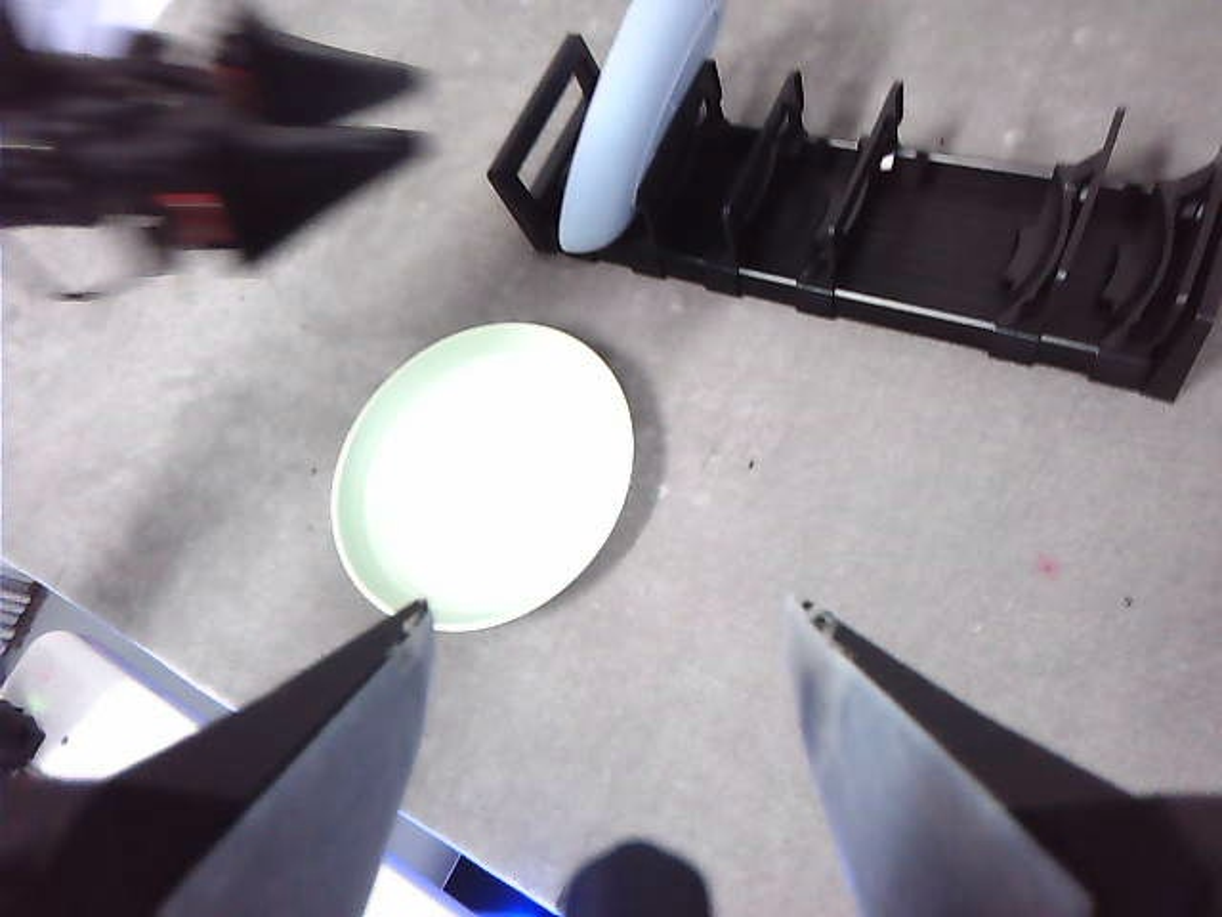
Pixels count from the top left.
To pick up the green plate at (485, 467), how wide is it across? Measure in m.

0.199 metres

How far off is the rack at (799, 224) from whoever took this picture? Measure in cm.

53.3 centimetres

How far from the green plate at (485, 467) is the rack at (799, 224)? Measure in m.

0.248 metres

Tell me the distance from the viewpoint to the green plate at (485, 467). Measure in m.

0.548 metres

